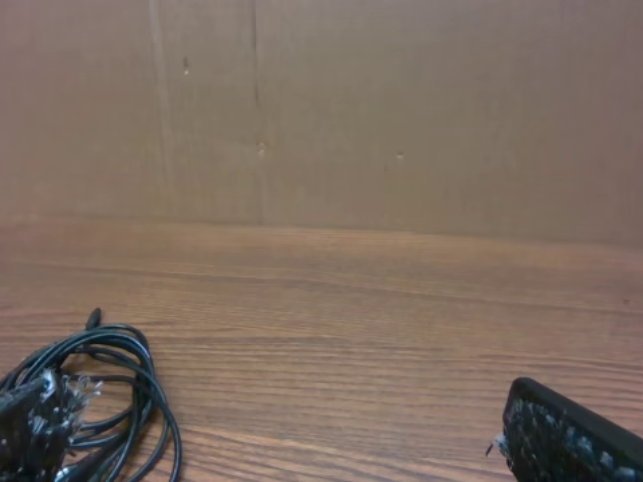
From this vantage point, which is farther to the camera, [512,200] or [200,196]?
[200,196]

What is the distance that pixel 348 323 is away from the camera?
1.418 ft

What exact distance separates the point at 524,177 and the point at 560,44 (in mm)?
161

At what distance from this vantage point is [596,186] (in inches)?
22.87

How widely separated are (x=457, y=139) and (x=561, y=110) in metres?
0.125

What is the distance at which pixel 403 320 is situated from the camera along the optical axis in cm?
43.8

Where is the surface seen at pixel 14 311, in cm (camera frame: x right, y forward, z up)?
(-33.0, 44.4, -7.6)

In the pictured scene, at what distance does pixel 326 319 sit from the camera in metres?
0.439

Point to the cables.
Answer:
[145,379]

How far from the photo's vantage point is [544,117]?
555 mm

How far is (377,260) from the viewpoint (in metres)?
0.556

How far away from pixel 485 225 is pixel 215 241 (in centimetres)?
37.8

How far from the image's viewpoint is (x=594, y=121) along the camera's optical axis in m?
0.551

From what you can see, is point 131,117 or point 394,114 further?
point 131,117

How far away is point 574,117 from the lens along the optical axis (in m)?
0.551

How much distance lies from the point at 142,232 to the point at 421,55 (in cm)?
45.5

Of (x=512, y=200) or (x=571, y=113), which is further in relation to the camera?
(x=512, y=200)

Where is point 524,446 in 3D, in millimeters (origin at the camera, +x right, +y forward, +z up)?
(41, 91, -42)
